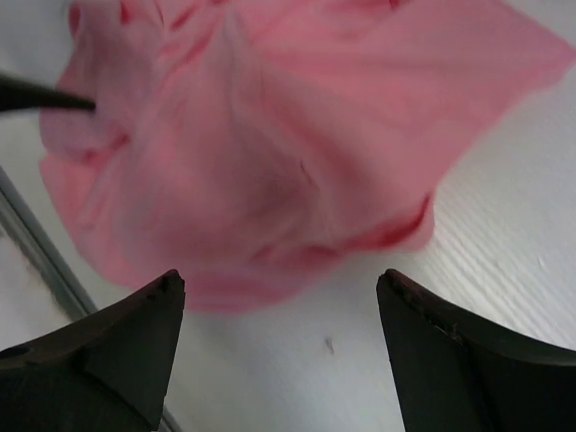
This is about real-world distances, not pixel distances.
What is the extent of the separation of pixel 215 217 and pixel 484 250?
14.6 centimetres

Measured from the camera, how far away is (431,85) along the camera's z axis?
204 millimetres

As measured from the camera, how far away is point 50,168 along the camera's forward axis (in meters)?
0.28

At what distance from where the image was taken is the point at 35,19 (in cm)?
28.3

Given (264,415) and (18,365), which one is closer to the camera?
(18,365)

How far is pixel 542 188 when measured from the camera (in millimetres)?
210

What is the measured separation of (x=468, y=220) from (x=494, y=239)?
1.6 centimetres

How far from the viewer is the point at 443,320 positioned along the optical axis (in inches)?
3.66

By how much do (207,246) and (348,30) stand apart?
0.13 m

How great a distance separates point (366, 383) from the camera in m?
0.23

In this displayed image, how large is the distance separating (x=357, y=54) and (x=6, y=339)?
0.31 meters

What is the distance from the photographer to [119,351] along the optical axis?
89mm

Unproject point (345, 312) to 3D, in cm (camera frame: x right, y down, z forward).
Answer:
(3.4, 5.7, 23.2)

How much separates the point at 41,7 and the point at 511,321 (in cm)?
37.1

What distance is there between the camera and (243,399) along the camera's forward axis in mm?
244

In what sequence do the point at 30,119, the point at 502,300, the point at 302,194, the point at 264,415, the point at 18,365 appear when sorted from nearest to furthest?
the point at 18,365
the point at 302,194
the point at 502,300
the point at 264,415
the point at 30,119

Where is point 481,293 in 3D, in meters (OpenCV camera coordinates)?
(0.106, 0.043, 0.216)

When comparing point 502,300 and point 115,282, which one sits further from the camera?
point 115,282

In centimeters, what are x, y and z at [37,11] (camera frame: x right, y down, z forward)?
(-18.2, -14.8, 28.2)

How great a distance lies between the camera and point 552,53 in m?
0.21

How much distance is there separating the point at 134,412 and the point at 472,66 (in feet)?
0.71

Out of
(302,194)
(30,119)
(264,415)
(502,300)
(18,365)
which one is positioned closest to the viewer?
(18,365)
